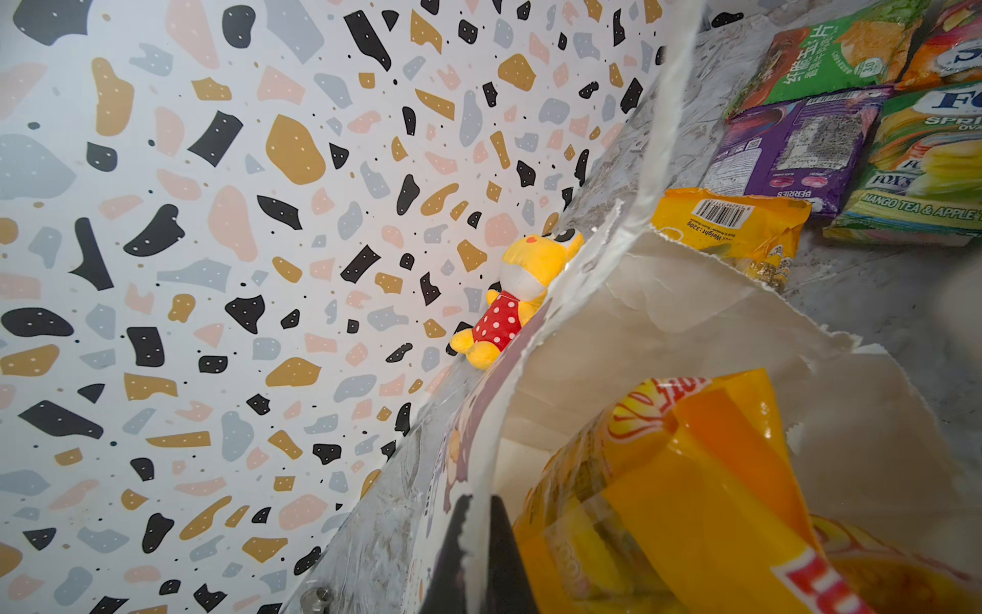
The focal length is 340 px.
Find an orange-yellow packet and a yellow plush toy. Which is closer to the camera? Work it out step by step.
Orange-yellow packet: at (744, 228), depth: about 31.0 cm
Yellow plush toy: at (537, 257), depth: about 41.8 cm
Compare the depths: 31.0 < 41.8
Answer: orange-yellow packet
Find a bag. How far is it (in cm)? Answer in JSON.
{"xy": [789, 148], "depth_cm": 33.4}
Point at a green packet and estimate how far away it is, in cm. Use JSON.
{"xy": [850, 52], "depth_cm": 34.2}
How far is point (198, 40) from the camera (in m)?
0.329
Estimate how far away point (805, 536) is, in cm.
7.9
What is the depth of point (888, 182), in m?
0.259
